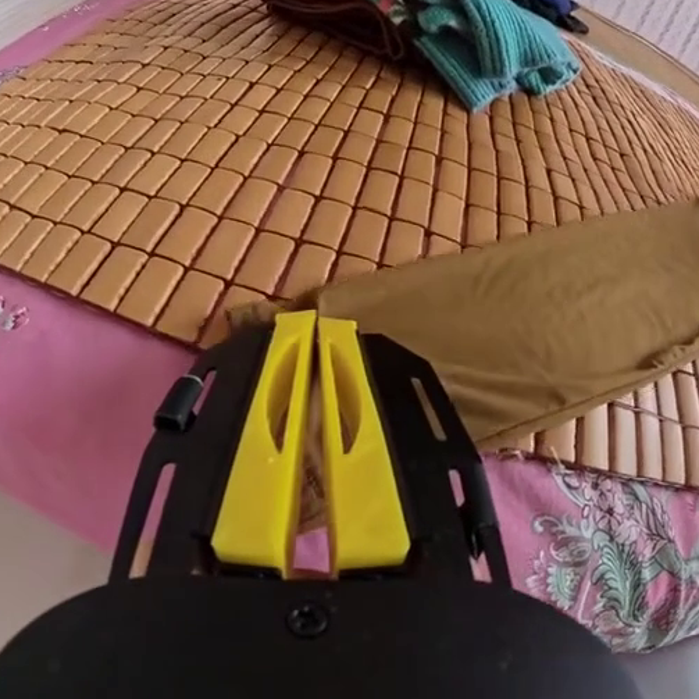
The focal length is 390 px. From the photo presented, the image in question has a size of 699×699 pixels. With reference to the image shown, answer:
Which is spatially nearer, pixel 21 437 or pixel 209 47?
pixel 21 437

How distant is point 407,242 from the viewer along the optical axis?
242 millimetres

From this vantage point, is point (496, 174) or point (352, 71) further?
point (352, 71)

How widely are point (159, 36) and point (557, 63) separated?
1.533ft

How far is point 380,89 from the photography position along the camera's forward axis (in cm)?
33.0

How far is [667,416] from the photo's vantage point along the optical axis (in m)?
0.22

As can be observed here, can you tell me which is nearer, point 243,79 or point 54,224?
point 54,224

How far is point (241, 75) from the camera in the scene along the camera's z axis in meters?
0.31

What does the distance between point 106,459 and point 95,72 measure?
0.39m

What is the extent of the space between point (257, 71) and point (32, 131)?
22.2 cm

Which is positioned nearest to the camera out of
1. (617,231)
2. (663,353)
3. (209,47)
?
(663,353)

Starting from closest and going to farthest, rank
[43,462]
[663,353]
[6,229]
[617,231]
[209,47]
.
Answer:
[43,462]
[6,229]
[663,353]
[617,231]
[209,47]

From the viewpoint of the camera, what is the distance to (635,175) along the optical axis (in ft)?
1.18

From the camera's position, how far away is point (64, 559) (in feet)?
0.45

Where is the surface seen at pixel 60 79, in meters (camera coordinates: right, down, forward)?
(-0.305, -0.280, 0.277)

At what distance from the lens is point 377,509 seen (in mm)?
71

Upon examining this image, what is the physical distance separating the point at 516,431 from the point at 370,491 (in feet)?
0.48

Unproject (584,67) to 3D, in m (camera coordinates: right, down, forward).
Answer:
(0.442, -0.497, 0.521)

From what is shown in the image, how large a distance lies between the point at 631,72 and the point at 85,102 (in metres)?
1.13

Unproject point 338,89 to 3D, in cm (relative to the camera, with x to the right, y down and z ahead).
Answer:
(-0.8, -24.5, 32.0)

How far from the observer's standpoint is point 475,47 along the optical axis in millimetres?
311

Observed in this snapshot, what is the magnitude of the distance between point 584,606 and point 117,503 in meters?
0.25

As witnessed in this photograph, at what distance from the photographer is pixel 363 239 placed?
0.24 m
